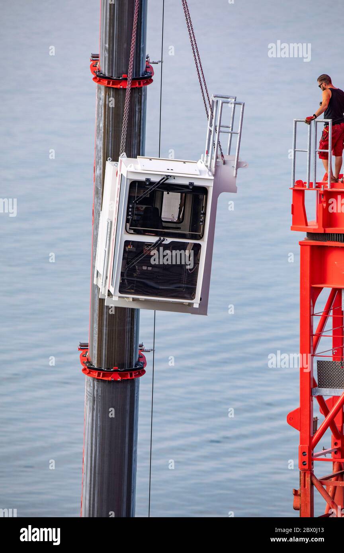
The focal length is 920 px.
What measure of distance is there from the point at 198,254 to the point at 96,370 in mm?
3954

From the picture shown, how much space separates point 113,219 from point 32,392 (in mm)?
14136

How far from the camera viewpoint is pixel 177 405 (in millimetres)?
25406

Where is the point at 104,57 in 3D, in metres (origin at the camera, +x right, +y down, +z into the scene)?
(-1.10, -3.57, 15.05)

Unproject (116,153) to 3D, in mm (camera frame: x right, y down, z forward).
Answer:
(-908, -2014, 15094)

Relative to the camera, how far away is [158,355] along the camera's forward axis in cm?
2847

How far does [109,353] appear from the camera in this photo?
15.8 m

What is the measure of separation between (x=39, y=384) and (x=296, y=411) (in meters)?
13.2

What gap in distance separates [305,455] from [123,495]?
3.60 m

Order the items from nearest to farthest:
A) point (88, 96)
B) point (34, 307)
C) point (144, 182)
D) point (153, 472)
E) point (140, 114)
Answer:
1. point (144, 182)
2. point (140, 114)
3. point (153, 472)
4. point (34, 307)
5. point (88, 96)

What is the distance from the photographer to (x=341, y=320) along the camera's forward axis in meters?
16.1

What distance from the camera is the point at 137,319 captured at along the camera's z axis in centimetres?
1584

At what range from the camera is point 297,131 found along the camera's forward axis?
143ft

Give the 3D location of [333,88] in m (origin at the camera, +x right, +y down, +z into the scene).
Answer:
(2.62, -3.05, 14.98)

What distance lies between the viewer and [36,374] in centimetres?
2720

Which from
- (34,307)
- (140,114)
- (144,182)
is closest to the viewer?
(144,182)

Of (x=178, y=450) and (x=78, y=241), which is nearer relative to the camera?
(x=178, y=450)

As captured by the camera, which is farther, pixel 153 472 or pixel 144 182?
pixel 153 472

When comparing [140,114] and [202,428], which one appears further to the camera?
[202,428]

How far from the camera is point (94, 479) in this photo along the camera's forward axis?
639 inches

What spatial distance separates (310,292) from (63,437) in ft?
37.4

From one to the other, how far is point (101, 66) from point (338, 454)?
7880 mm

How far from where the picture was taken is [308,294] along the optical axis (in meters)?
14.4
